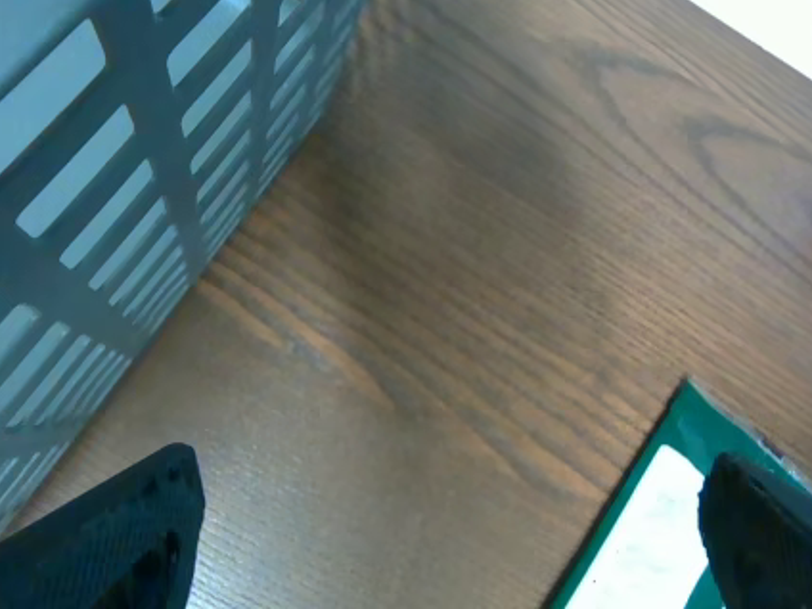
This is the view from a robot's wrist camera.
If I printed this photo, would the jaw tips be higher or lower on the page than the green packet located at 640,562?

Higher.

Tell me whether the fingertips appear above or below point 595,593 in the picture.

Above.

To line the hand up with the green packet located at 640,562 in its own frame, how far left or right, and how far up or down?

Right by 10.1 cm, down by 20.7 cm.

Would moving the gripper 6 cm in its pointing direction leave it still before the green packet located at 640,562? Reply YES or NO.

YES.

